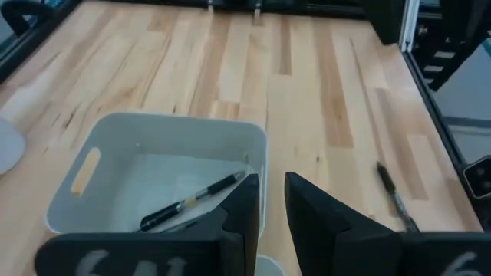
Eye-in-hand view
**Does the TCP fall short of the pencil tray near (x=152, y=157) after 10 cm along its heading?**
Yes

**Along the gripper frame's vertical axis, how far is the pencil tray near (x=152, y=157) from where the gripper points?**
8.3 cm down

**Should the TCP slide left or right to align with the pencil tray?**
Left

